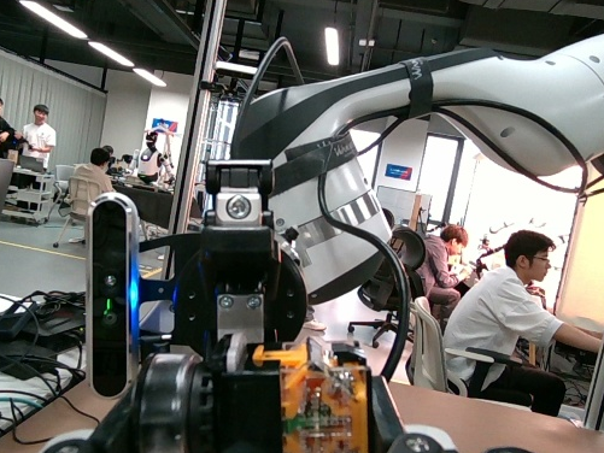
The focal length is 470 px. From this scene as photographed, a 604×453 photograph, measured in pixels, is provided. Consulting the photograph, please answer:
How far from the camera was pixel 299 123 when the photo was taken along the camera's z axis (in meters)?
0.38

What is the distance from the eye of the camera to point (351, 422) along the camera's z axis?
5.04 inches

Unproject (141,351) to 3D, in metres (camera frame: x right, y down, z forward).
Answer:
(-0.085, 0.066, 0.247)

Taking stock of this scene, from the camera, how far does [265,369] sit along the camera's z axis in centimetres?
13.4

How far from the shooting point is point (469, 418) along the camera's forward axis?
1.18 m

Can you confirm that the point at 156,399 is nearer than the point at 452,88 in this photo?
Yes

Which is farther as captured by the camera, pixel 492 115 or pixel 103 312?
pixel 492 115

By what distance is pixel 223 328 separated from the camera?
7.87 inches

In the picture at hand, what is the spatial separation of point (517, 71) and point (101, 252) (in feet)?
1.21

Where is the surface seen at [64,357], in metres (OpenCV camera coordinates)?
(-0.535, 0.294, 1.036)

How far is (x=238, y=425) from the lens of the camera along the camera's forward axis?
0.13 m

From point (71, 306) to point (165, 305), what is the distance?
106.8cm

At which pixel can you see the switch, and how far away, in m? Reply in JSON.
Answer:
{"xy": [310, 418], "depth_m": 0.128}

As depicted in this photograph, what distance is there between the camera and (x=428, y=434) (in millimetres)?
127

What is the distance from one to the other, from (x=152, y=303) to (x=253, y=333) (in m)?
0.10

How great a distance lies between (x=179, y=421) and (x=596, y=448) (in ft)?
4.41

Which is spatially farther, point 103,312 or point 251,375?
point 103,312

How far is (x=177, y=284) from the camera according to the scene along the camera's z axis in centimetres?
22.3
